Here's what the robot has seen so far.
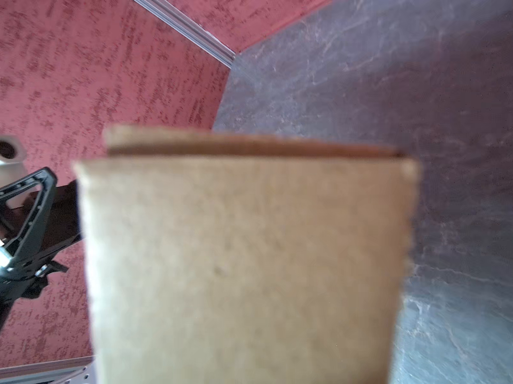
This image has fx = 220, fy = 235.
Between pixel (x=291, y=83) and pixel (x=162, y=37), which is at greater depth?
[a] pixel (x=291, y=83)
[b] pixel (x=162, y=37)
[b]
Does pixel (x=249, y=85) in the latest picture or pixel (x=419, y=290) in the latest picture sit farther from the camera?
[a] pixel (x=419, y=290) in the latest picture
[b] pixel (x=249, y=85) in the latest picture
[b]
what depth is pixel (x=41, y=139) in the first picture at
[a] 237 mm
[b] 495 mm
[b]
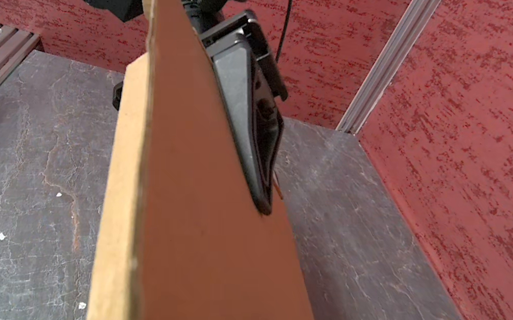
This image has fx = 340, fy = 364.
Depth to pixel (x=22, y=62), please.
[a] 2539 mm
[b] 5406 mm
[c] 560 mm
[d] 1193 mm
[c]
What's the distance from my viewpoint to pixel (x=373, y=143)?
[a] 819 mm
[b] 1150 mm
[a]
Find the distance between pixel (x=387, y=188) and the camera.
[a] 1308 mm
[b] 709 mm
[b]
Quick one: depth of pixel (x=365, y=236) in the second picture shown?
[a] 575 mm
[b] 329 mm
[a]
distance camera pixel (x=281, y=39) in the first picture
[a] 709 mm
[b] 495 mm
[b]
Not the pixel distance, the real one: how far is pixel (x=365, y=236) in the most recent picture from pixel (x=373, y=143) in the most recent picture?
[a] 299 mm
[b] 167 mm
[a]
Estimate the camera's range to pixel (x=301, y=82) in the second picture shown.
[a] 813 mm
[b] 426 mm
[a]
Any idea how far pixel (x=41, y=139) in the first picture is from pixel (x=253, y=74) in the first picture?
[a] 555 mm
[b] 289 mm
[a]
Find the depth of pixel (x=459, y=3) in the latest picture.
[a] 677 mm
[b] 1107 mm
[a]
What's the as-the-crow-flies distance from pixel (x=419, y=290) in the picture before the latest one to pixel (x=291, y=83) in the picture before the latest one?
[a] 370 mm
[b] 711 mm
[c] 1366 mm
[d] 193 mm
[a]
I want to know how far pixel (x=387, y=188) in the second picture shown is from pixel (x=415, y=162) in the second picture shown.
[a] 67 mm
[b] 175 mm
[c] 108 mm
[a]
